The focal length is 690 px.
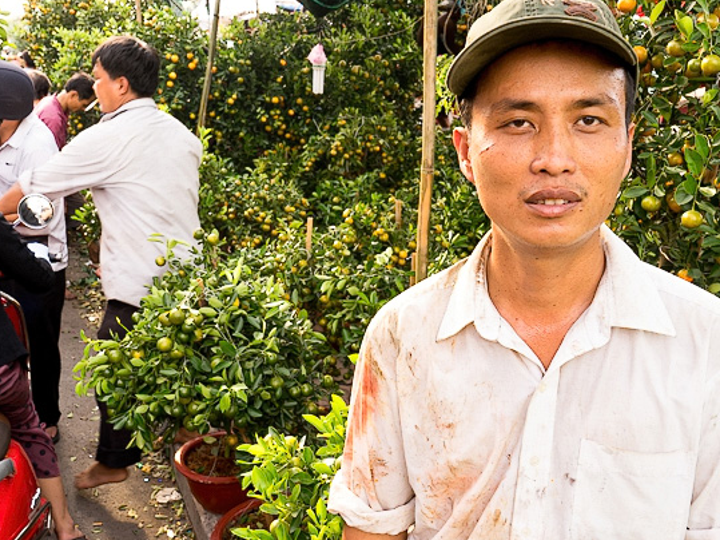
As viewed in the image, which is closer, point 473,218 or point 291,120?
point 473,218

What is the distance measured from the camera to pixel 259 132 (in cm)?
790

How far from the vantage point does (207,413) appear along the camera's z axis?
2979mm

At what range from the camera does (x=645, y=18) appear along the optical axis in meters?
2.19

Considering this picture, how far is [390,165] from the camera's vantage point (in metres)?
6.62

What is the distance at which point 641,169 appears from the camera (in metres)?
2.25

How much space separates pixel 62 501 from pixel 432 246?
2.46 meters

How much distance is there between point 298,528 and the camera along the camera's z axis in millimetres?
2031

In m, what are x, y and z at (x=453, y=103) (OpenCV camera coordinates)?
(0.56, -1.00, 4.15)

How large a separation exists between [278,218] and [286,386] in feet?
9.13

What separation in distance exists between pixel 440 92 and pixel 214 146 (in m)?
4.00

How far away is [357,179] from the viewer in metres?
6.17

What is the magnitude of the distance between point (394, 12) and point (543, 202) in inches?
286

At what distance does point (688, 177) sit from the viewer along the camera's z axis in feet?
6.55

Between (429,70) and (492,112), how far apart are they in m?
1.39

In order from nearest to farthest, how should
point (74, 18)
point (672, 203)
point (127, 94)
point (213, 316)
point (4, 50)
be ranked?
point (672, 203) → point (213, 316) → point (127, 94) → point (4, 50) → point (74, 18)

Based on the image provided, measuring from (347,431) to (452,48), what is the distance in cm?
491

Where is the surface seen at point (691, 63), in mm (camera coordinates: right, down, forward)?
(983, -612, 2029)

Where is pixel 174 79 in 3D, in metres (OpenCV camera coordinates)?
(-1.99, -2.05, 7.47)

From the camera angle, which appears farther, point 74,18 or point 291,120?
point 74,18

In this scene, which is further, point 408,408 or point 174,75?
point 174,75

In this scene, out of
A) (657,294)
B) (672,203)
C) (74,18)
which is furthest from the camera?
(74,18)

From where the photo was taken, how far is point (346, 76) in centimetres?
770
